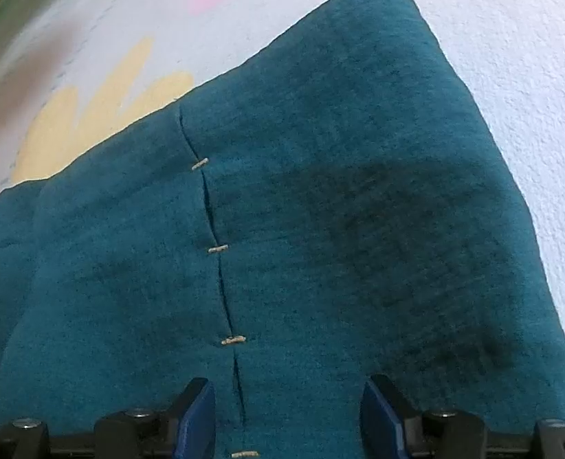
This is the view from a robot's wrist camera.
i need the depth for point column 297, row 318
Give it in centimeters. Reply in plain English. The depth of point column 297, row 318 is 13.8 centimeters.
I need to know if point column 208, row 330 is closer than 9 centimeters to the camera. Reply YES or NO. NO.
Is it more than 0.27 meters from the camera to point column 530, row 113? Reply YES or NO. NO.
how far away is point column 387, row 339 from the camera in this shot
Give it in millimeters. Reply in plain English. Point column 387, row 339 appears at a camera distance of 125 millimeters.
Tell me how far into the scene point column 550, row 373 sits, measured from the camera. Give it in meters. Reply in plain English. From where the picture was taken, point column 550, row 373 is about 0.102 meters away.
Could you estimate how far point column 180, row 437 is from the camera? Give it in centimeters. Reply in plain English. The distance from the camera to point column 180, row 437 is 9.0 centimeters.
